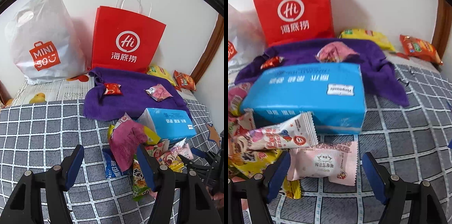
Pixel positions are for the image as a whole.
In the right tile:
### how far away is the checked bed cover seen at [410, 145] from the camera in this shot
138 millimetres

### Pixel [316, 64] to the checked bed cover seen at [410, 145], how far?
170 millimetres

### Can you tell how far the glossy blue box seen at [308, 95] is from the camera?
115 millimetres

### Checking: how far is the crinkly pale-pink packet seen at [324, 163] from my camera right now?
111 millimetres

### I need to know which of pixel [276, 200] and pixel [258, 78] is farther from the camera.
Pixel [258, 78]

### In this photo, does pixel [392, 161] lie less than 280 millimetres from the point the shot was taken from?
Yes

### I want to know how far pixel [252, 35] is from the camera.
265 millimetres

